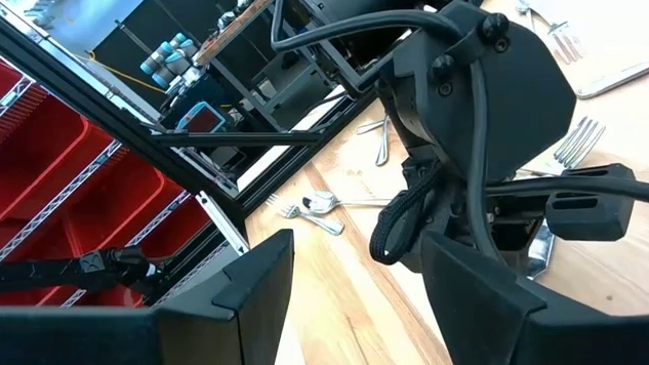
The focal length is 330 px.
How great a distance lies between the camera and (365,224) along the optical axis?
0.45 m

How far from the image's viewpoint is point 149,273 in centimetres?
69.1

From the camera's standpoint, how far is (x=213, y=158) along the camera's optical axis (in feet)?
9.28

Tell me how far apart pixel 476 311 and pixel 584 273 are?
10.14 inches

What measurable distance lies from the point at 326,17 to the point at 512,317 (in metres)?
0.19

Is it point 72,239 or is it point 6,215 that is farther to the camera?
point 72,239

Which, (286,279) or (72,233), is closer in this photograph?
(286,279)

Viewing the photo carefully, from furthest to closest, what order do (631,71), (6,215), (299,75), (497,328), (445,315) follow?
(299,75) → (6,215) → (631,71) → (445,315) → (497,328)

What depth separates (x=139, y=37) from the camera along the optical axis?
3.63 metres

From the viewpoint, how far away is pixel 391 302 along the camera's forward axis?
0.35m

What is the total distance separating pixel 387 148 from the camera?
53.0cm

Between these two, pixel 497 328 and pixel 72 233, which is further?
pixel 72 233

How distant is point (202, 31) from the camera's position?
12.071ft

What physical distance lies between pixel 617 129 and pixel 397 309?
277 millimetres

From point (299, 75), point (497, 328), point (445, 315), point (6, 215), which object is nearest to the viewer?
point (497, 328)

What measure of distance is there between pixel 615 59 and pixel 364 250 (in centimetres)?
35.9

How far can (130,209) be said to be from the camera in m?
1.60

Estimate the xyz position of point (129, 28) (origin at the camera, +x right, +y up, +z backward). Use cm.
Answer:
(-211.7, 167.7, -359.2)

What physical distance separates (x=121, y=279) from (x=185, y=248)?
12.9cm

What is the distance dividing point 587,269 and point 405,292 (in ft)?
0.53

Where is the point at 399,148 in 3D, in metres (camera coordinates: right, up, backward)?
(0.116, 0.053, -0.511)

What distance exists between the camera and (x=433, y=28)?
14.1 cm

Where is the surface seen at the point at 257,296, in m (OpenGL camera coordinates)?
(-0.013, -0.023, -0.067)
